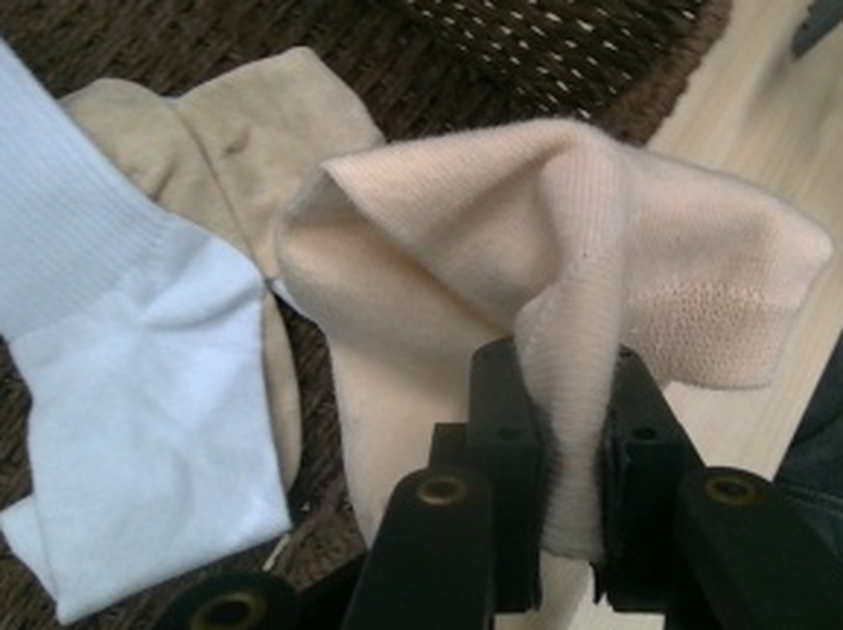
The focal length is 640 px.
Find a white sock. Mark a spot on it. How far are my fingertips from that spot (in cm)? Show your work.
Where the fingertips would meet: at (544, 392), depth ≈ 11.4 cm
White sock: at (115, 293), depth ≈ 22.4 cm
Ahead = object depth − fingertip depth = 22.4 − 11.4 = 11.0 cm
Right of the fingertips ≈ -14.3 cm
Down from the fingertips ≈ -2.8 cm
Distance = √(ahead² + right² + down²) = √(11.0² + (-14.3)² + (-2.8)²) = 18.3 cm
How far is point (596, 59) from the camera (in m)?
0.240
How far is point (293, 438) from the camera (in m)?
0.245
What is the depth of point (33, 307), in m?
0.217
